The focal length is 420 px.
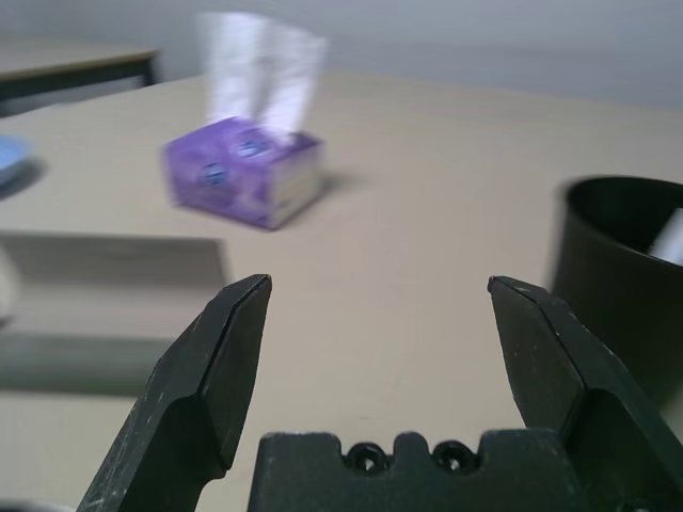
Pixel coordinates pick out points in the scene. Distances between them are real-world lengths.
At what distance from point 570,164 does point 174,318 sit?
1.728 ft

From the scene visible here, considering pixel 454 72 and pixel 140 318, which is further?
pixel 454 72

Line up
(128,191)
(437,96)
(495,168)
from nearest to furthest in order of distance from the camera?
(128,191), (495,168), (437,96)

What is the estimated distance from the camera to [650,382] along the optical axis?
187 millimetres

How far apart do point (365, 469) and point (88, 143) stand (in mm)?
670

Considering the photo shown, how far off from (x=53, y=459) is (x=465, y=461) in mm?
214

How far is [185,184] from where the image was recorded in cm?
39.8

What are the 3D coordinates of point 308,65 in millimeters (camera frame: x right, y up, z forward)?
(-25, 176, 389)

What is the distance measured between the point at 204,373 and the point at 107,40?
201.5cm

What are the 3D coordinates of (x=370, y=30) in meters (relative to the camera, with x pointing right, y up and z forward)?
(0.095, 0.616, 1.145)

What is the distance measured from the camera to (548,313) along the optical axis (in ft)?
0.320

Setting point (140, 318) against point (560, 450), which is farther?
point (140, 318)

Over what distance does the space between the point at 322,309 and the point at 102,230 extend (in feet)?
0.752

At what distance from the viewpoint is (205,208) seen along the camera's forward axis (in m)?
0.402

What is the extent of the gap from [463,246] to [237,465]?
0.258 m

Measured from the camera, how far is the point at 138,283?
29.5 cm

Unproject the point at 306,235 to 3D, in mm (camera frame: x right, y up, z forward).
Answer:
(-26, 19, 382)

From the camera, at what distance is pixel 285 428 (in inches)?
8.44

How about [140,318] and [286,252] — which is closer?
[140,318]

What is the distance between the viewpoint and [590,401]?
77 mm

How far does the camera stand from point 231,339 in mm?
93

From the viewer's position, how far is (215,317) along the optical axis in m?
0.097

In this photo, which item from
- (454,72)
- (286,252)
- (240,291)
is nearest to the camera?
(240,291)
